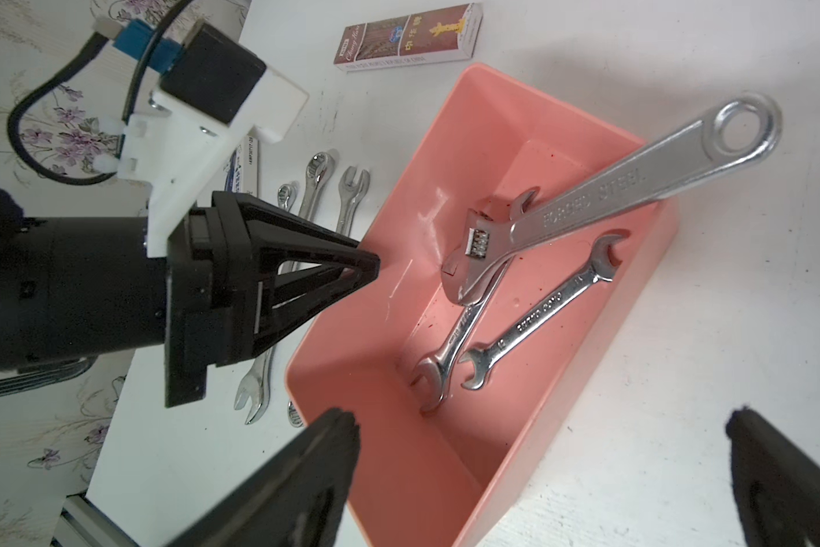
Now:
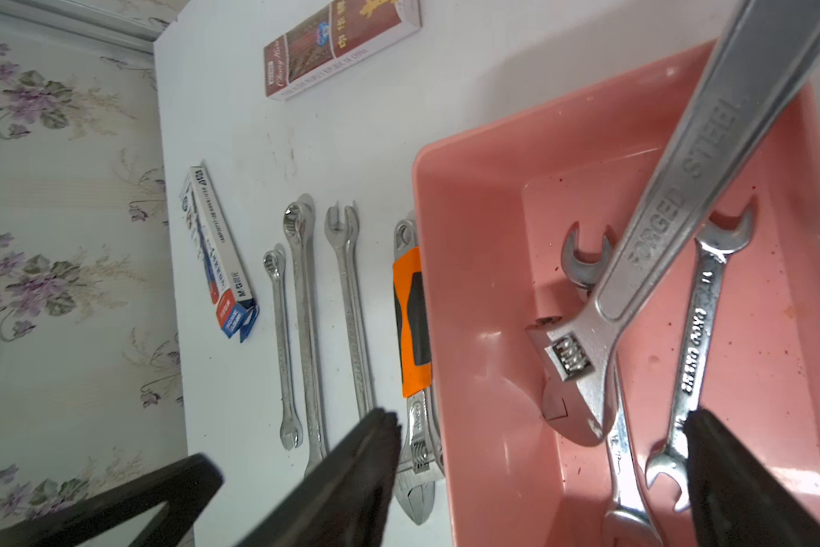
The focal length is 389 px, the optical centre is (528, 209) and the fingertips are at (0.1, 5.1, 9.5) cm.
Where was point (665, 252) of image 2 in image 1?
[562, 229]
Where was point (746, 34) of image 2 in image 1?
[665, 148]
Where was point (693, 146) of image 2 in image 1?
[609, 181]
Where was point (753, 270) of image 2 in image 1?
[602, 296]
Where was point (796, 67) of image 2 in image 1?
[671, 183]
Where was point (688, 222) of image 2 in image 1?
[582, 219]
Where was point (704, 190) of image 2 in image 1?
[598, 211]
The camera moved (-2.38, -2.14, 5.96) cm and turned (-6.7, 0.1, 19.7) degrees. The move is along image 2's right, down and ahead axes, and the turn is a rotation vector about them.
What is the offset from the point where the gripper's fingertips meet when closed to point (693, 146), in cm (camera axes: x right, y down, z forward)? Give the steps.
Same point in image 1: (609, 181)
Lens distortion: small
Without the rotation = (609, 181) rotated by (6.7, -0.1, -19.7) degrees = (588, 109)
Parallax in x = 588 − 693 = -105 px
Pixels from centre = 588 − 528 = 60 px
Depth = (focal length × move right − pixels from centre × move ahead) / parallax = (389 × (-2.38) − 60 × 5.96) / (-105) = (-925.82 − 357.6) / (-105) = -1283.42 / (-105) = 12.2 cm
Right of the camera = (x − centre x) × depth / focal length = (693 − 528) × 12.2 / 389 = 5.2 cm
Down from the camera = (y − centre y) × depth / focal length = (146 − 209) × 12.2 / 389 = -2.0 cm
From the fingertips = (right, down, depth) − fingertips = (5.2, -2.0, 12.2) − (0.1, 5.1, 9.5) = (5.1, -7.1, 2.7) cm
If I closed now, would that point be between the fingertips? no
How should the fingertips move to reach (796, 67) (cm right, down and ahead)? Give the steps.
Same point in image 1: (671, 183)
Lens distortion: small
Without the rotation = (671, 183) rotated by (6.7, -0.1, -19.7) degrees = (648, 90)
Parallax in x = 648 − 796 = -148 px
Pixels from centre = 648 − 528 = 120 px
Depth = (focal length × move right − pixels from centre × move ahead) / parallax = (389 × (-2.38) − 120 × 5.96) / (-148) = (-925.82 − 715.2) / (-148) = -1641.02 / (-148) = 11.1 cm
Right of the camera ≈ 7.6 cm
Down from the camera ≈ -3.8 cm
From the fingertips = (right, down, depth) − fingertips = (7.6, -3.8, 11.1) − (0.1, 5.1, 9.5) = (7.5, -8.9, 1.6) cm
If I closed now, would that point be between the fingertips? no
